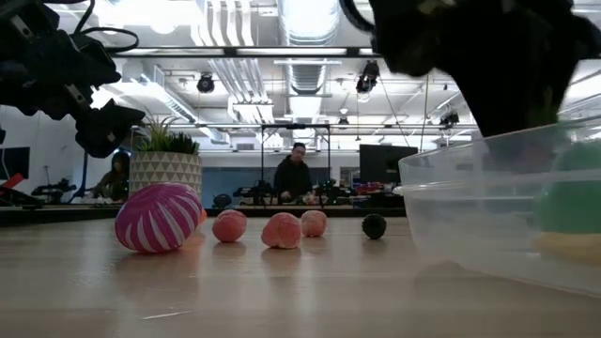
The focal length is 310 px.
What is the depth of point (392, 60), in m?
0.240
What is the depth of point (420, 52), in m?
0.240
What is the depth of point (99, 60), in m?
0.395
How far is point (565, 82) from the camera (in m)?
0.193
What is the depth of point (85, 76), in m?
0.312
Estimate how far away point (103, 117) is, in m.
0.370
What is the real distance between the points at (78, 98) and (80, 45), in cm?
6.6
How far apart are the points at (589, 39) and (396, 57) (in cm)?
12.3
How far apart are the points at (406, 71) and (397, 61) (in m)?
0.026
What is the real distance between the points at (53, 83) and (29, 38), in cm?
4.8
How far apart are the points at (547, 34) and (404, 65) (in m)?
0.094
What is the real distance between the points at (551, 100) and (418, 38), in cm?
9.4
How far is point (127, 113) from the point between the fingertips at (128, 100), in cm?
3.2
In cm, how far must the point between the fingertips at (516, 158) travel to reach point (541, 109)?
3.6
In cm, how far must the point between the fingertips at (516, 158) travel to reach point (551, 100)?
4.2
